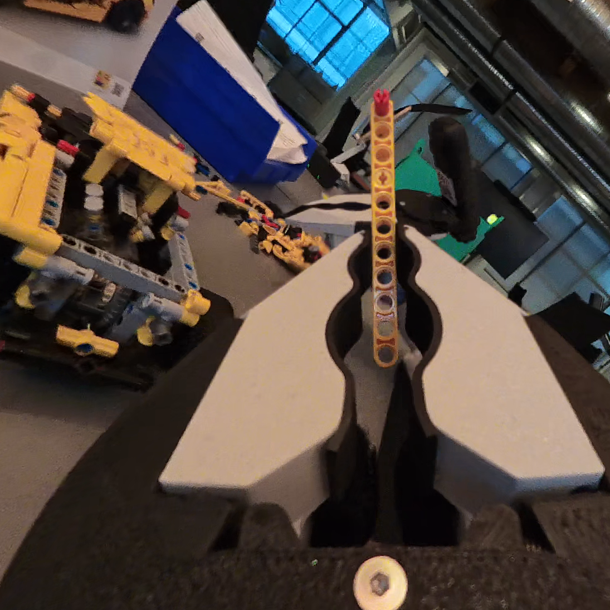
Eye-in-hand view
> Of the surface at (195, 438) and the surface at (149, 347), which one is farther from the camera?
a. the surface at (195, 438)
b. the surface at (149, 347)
b.
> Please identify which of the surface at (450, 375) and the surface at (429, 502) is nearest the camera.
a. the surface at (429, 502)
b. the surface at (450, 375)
b.
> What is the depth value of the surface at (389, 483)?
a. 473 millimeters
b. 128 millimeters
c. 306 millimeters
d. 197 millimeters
c.
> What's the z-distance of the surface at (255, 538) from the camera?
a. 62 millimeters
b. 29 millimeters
a.
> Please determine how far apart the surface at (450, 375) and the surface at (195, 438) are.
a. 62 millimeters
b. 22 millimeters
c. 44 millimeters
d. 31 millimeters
c.
